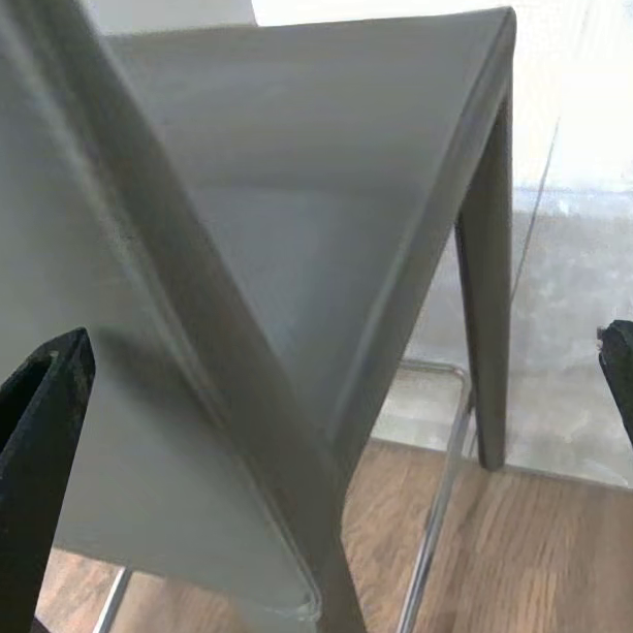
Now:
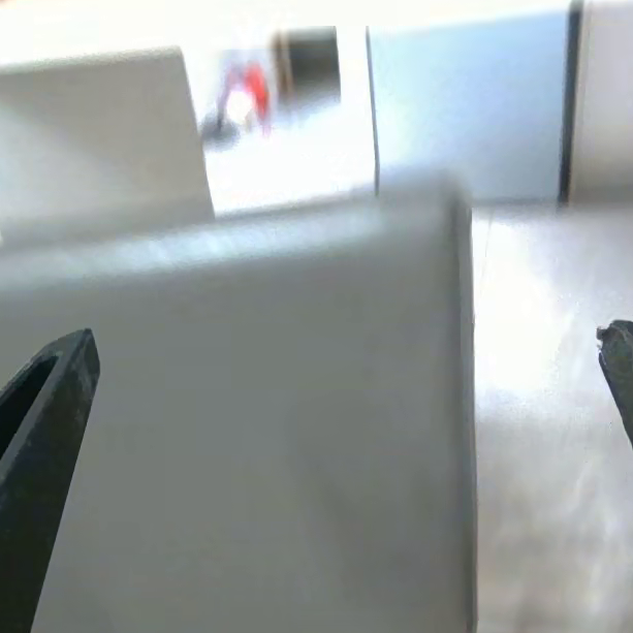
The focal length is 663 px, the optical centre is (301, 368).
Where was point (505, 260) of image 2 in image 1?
[607, 26]
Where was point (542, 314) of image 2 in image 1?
out of view
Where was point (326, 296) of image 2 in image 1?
out of view
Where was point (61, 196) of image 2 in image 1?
out of view
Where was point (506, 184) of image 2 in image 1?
out of view
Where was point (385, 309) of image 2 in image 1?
out of view
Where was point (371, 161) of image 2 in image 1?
out of view
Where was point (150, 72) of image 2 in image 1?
out of view
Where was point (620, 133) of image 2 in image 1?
out of view
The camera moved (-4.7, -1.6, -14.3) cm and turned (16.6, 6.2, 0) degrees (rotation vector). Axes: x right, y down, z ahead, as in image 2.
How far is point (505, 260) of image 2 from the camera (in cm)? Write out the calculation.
Match in image 1: (607, 26)
Lens distortion: small
With the camera's turn undone = (607, 26) rotated by (-16.6, -6.2, 0) degrees = (500, 251)
Disparity in y = 251 - 260 = -9 px, too small to triangulate
Estimated depth ≈ 188.5 cm
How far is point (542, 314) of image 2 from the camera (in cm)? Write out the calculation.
Match in image 1: out of view, so can't triangulate
Estimated depth ≈ 160.9 cm
